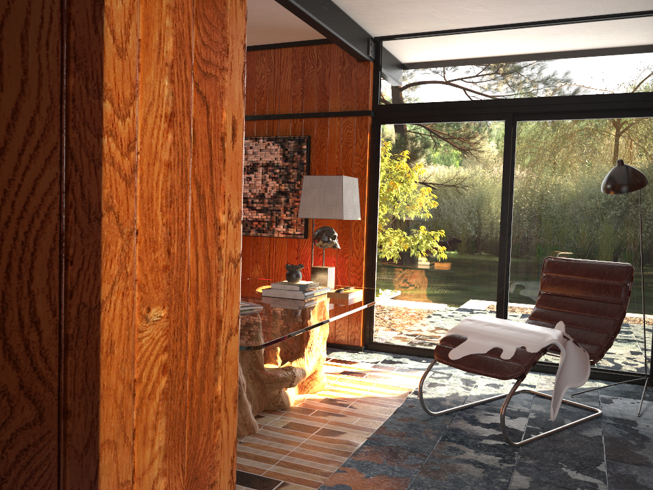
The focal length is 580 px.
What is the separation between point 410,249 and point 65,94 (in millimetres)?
4166

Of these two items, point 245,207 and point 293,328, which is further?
point 245,207

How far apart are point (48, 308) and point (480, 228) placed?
4.11 metres

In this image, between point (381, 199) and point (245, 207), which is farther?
point (245, 207)

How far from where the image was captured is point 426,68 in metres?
4.61

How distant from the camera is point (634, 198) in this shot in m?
4.10

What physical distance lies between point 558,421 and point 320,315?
1564 millimetres

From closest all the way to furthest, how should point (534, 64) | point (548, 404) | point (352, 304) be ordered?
point (352, 304) → point (548, 404) → point (534, 64)

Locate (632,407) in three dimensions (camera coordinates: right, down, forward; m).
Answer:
(1.88, 1.00, 3.57)

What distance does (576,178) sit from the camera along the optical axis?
13.9 ft

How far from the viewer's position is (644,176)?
3.49m

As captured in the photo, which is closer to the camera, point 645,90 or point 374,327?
point 645,90

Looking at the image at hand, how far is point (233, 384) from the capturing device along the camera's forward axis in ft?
3.41

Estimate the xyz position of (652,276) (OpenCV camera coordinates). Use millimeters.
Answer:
(2275, 223, 4070)

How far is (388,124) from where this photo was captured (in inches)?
187

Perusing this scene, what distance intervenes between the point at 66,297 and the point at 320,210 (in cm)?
302

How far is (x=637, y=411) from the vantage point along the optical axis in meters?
3.49

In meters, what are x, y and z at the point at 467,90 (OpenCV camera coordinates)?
(1.08, -1.19, 4.49)

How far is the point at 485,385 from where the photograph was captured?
3946 mm

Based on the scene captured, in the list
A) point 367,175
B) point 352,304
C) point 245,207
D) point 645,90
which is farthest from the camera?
point 245,207

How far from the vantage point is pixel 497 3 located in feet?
12.9

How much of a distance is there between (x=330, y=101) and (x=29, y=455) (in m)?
4.46

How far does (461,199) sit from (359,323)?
1302 millimetres
